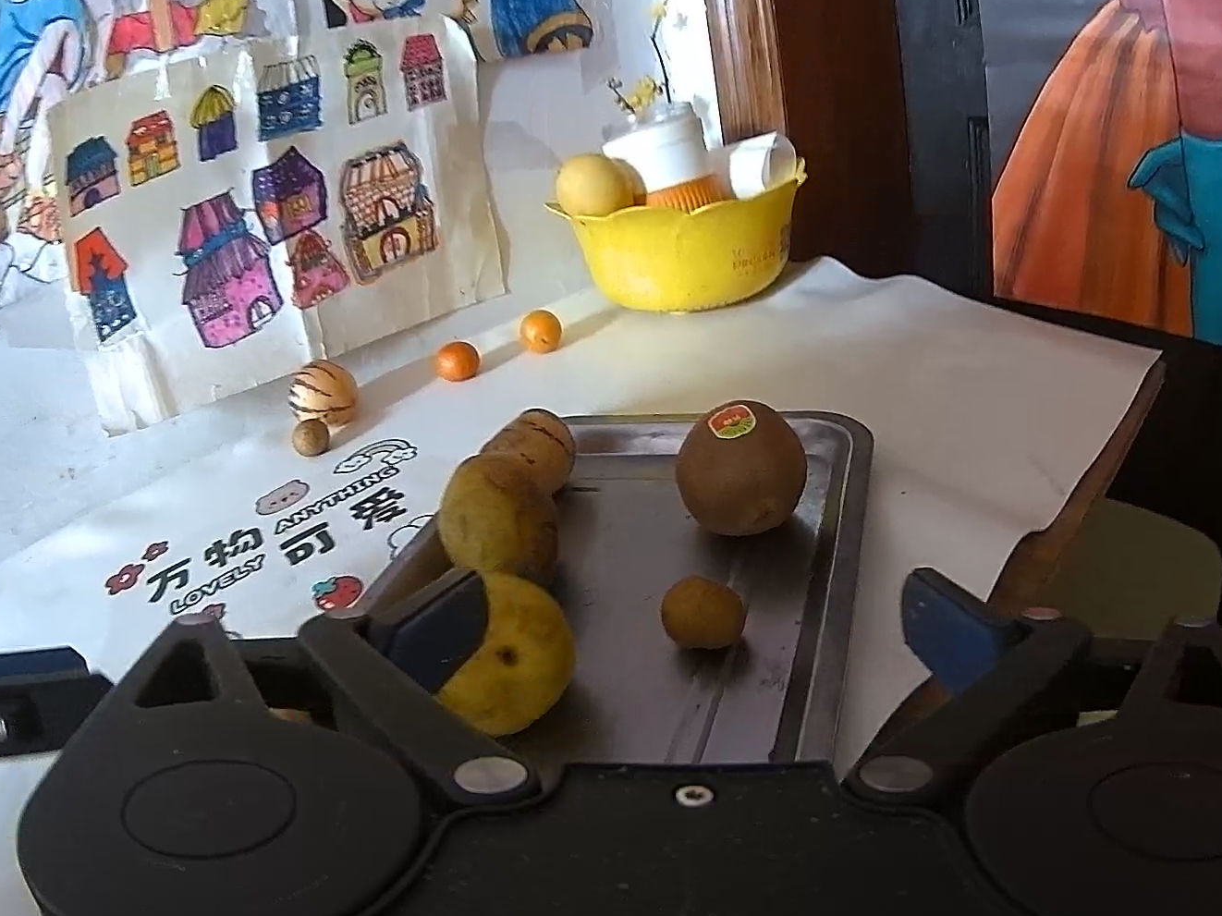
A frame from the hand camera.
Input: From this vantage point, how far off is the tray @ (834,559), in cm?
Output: I'd say 25.1 centimetres.
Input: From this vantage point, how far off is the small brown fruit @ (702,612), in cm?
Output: I'd say 23.1 centimetres.
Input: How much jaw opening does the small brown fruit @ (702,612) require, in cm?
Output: Around 3.0 centimetres, I'd say.
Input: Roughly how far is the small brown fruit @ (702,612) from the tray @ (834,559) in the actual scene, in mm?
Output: The distance is about 55 millimetres.
